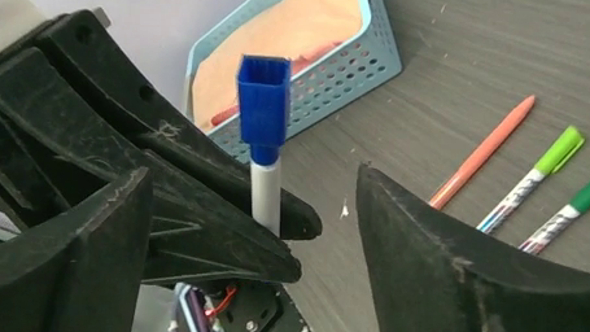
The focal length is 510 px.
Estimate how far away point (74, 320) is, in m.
0.093
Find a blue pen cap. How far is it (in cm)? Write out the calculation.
Location: (262, 81)
Opposite edges: (239, 110), (288, 110)
Size in pixels = 288 - 239 = 49 px
True size ≈ 1.3 cm
Depth = focal length · true size / size in pixels = 510 · 1.3 / 49 = 13.5 cm
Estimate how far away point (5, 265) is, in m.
0.078
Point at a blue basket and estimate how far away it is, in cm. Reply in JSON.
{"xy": [363, 62], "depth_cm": 53.0}
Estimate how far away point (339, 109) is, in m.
0.590
